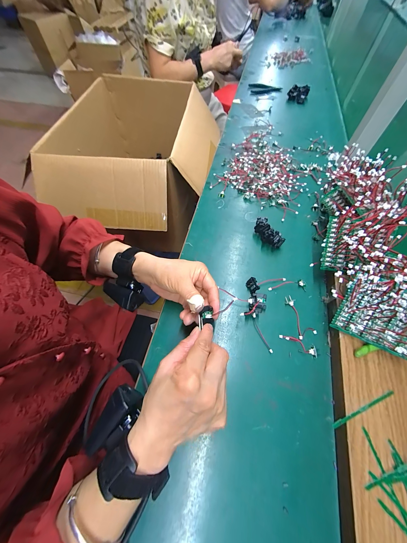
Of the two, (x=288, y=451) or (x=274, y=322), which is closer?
(x=288, y=451)

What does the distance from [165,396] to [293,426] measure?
0.575 ft

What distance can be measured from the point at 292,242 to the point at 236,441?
32.2 cm

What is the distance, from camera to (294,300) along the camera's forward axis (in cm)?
32.0

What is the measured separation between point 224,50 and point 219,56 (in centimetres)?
2.6

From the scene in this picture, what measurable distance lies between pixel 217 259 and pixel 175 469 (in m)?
0.288

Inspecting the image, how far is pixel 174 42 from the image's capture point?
75.2 centimetres

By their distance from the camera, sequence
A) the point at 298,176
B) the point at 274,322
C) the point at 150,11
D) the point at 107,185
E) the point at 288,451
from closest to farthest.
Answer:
the point at 288,451
the point at 274,322
the point at 298,176
the point at 107,185
the point at 150,11

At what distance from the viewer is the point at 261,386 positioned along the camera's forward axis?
267 mm

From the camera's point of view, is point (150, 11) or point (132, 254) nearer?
point (132, 254)

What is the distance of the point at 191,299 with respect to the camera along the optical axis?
0.255 m

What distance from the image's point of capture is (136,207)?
530 mm

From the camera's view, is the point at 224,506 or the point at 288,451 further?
the point at 288,451

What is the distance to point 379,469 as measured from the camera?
8.06 inches

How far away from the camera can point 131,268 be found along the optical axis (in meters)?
0.315

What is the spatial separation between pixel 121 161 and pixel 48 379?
48.3cm

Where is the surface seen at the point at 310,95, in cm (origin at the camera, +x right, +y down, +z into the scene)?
(37.4, -61.3, 70.1)

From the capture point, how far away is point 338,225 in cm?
30.2

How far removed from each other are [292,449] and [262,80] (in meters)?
1.103

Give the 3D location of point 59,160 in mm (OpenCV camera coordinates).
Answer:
(-367, -283, 511)

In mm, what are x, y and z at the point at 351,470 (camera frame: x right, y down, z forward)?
(152, 204, 206)

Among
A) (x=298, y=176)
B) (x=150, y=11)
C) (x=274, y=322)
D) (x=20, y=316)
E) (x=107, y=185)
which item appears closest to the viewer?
(x=20, y=316)

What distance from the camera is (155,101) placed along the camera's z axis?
31.45 inches
